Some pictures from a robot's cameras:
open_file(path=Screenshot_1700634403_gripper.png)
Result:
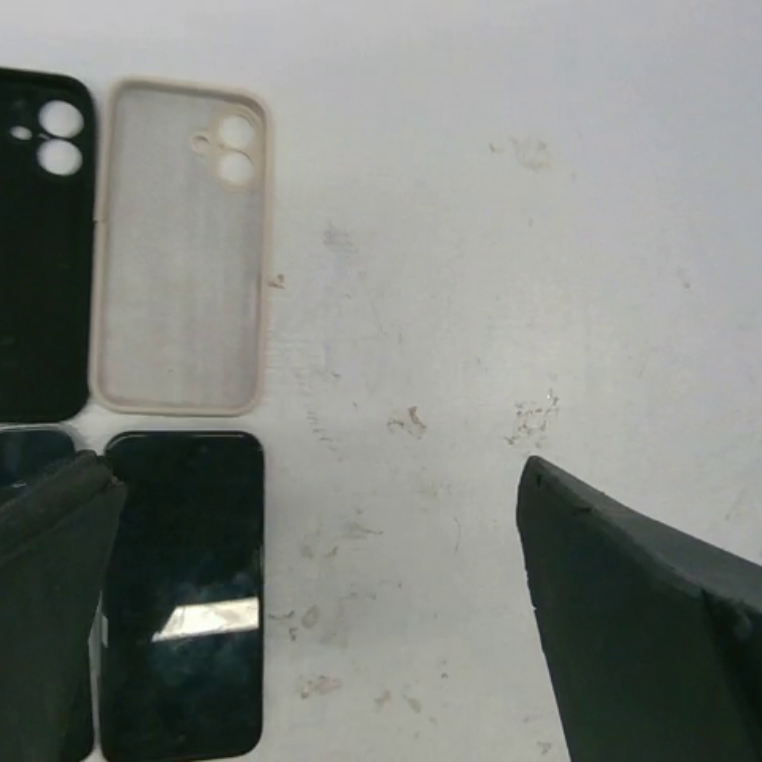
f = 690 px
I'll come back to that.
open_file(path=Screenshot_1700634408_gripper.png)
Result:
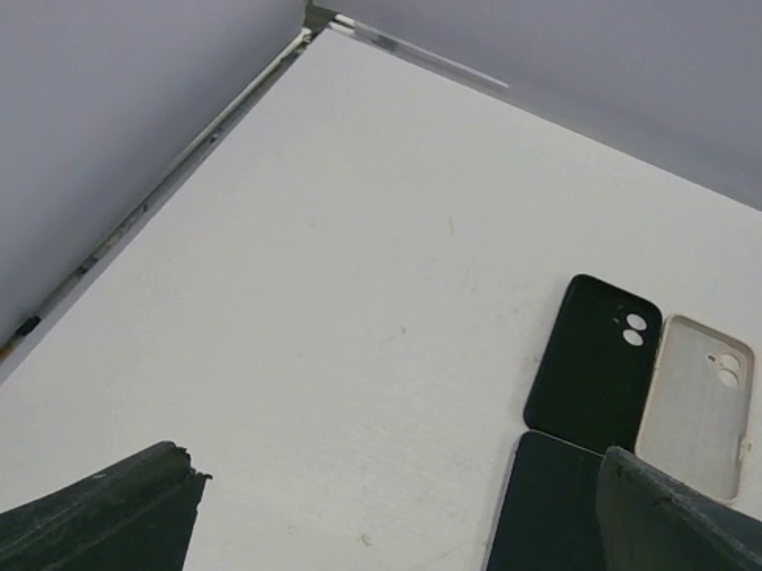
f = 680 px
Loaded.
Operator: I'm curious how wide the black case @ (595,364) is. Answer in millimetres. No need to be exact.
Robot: 78
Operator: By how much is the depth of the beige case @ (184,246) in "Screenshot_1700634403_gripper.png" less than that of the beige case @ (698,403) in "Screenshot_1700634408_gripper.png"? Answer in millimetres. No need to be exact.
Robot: 166
